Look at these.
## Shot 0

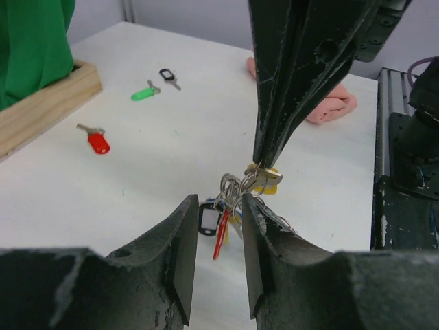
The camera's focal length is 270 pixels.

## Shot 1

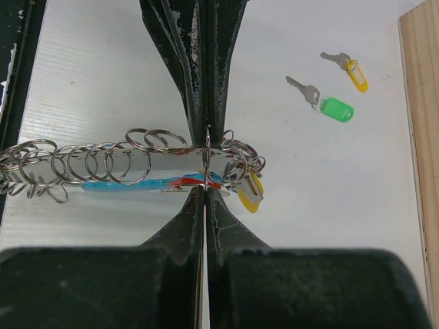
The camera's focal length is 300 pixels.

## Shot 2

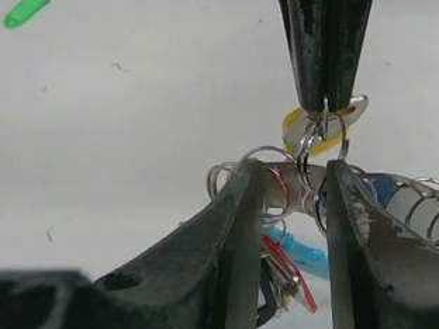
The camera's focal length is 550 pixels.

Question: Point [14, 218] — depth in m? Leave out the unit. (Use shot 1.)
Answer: 0.230

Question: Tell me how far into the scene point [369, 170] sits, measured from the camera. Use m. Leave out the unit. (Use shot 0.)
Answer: 0.401

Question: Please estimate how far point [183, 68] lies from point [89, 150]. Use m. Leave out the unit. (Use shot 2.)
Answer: 0.088

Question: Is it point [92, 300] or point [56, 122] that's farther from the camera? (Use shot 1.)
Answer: point [56, 122]

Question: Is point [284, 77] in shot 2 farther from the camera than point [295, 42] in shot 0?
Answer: Yes.

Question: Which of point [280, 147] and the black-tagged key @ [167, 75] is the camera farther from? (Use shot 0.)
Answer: black-tagged key @ [167, 75]

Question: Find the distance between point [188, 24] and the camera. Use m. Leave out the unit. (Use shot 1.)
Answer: 0.107

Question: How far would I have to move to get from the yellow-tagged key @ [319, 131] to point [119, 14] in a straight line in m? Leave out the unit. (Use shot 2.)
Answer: 0.359

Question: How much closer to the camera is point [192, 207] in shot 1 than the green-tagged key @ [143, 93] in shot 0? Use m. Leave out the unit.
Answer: 0.392

